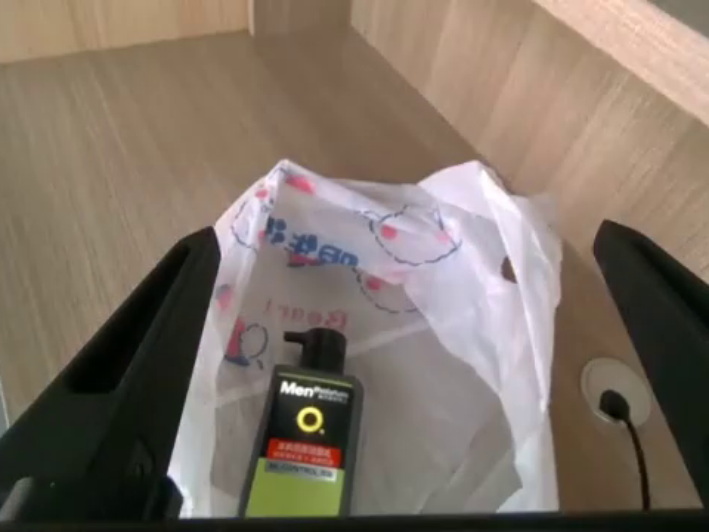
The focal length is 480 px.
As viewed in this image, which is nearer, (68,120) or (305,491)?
(305,491)

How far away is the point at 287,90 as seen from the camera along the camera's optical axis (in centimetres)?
58.7

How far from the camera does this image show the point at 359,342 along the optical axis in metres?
0.397

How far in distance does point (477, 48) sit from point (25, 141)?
0.460 meters

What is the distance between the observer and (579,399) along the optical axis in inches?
15.74

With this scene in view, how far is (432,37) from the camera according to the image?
1.837 feet

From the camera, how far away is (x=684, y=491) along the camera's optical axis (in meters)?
0.371

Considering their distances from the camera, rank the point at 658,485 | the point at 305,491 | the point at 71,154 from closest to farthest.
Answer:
the point at 305,491 → the point at 658,485 → the point at 71,154

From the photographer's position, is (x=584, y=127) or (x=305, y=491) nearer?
(x=305, y=491)

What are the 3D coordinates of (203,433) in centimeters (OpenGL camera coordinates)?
(-8.1, -9.1, -26.3)

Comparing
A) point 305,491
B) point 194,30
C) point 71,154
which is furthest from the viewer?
point 194,30

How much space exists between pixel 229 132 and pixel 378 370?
305 mm

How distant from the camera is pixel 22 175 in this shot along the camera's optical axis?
441mm

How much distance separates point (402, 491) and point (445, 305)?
143mm

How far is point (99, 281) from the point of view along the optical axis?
389 millimetres

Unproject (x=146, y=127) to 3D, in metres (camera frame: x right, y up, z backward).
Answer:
(-0.213, 0.143, -0.503)

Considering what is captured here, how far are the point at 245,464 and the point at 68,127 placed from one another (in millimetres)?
380

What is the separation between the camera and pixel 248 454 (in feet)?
1.082

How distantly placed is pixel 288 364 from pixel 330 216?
124 millimetres

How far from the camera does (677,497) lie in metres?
0.367

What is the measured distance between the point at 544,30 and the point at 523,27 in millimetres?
25

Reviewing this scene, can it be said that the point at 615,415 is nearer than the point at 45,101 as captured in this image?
Yes

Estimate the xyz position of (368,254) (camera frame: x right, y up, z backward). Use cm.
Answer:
(1.3, 1.0, -41.4)
